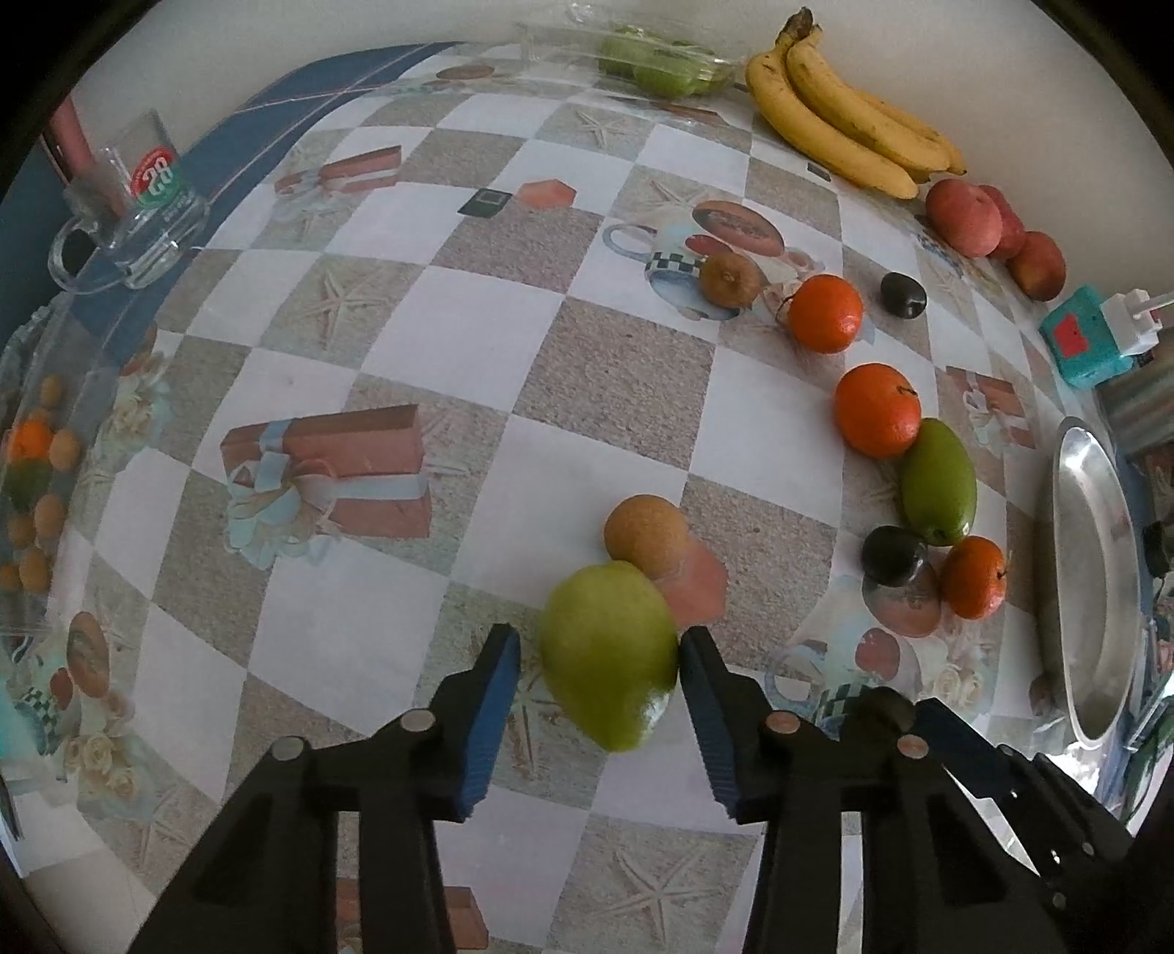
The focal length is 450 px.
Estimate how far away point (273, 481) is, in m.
0.141
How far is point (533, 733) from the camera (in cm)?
13.3
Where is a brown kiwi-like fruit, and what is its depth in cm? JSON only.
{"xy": [731, 279], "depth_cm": 16.3}
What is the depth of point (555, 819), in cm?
12.5
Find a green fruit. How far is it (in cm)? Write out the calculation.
Location: (605, 630)
Edges: (543, 668), (676, 645)
Apparent size = √((676 − 543)² + (668 − 645)²) = 135 px
Real size ≈ 3.6 cm
Distance = focal length × real size / apparent size = 450 × 3.6 / 135 = 12.0 cm
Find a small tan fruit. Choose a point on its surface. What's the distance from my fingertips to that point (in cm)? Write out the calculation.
Where the fingertips would meet: at (593, 634), depth ≈ 13.1 cm
Small tan fruit: at (646, 531), depth ≈ 13.2 cm
Forward = object depth − fingertip depth = 13.2 − 13.1 = 0.1 cm
Right of the fingertips ≈ 1.5 cm
Down from the fingertips ≈ -3.0 cm
Distance = √(forward² + right² + down²) = √(0.1² + 1.5² + (-3.0)²) = 3.4 cm
